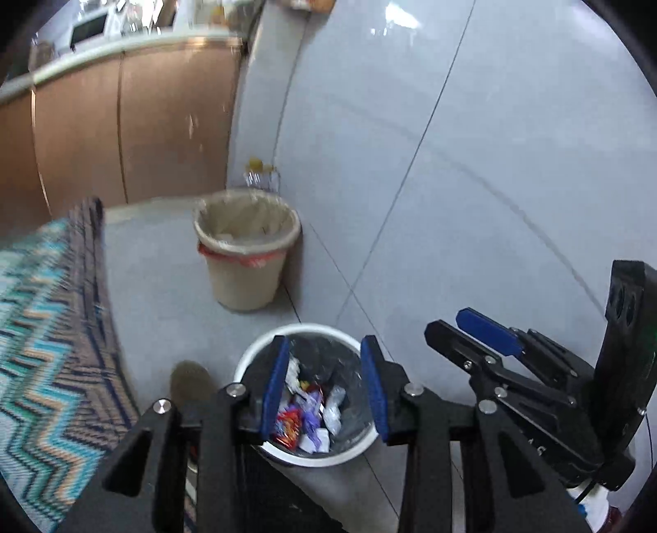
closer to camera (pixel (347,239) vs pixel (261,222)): pixel (347,239)
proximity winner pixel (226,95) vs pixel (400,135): pixel (400,135)
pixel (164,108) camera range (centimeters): 61.5
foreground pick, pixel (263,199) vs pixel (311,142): pixel (311,142)
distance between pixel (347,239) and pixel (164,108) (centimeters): 82.7
